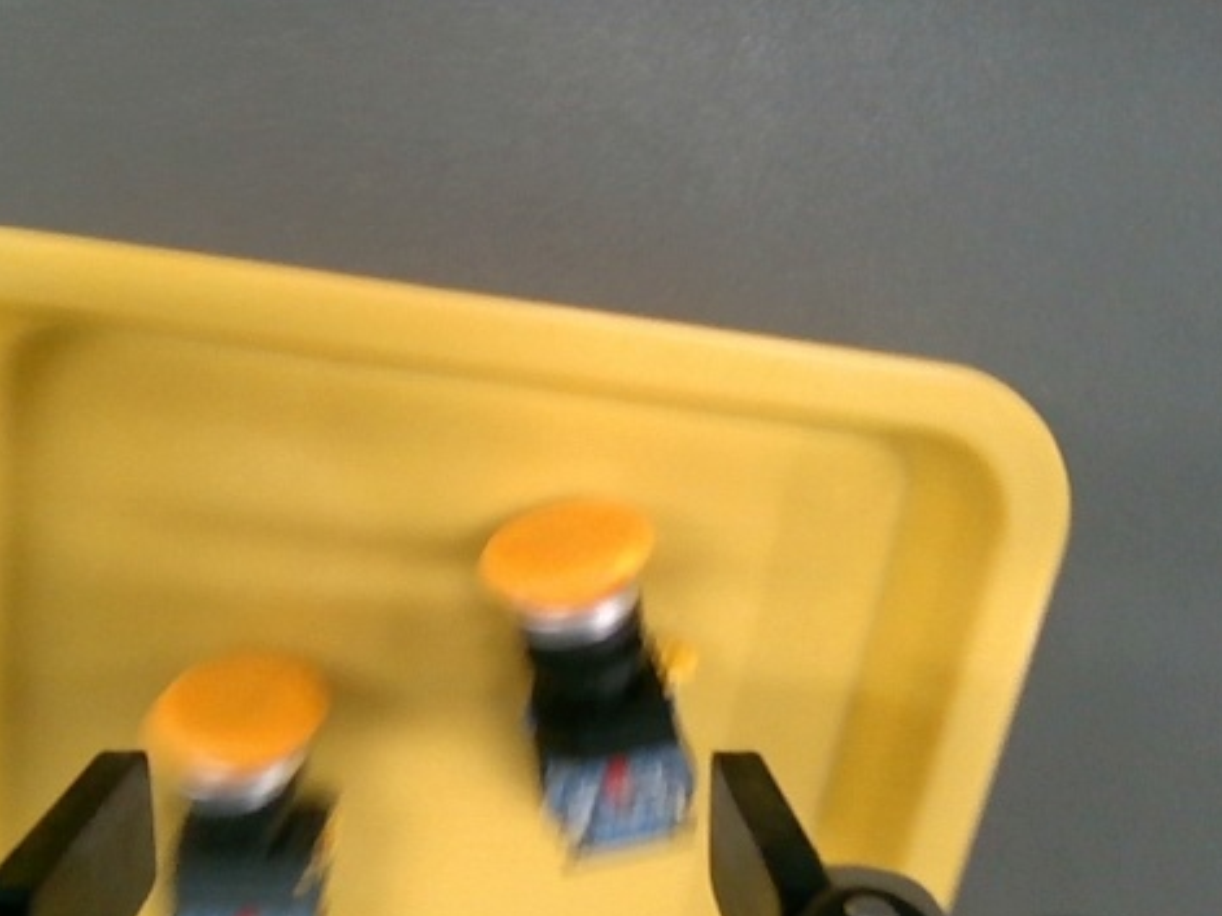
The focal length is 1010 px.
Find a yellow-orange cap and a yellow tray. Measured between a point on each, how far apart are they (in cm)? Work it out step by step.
Yellow-orange cap: at (564, 556), depth ≈ 22.5 cm
Yellow tray: at (97, 465), depth ≈ 23.4 cm
Gap in the image plane ≈ 11.0 cm
Depth gap = 23.4 − 22.5 = 0.9 cm
Straight-line distance = √(gap in the image plane² + depth gap²) = √(11.0² + 0.9²) = 11.0 cm
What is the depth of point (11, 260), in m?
0.195
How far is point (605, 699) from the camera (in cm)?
22.7
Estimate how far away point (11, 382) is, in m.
0.225
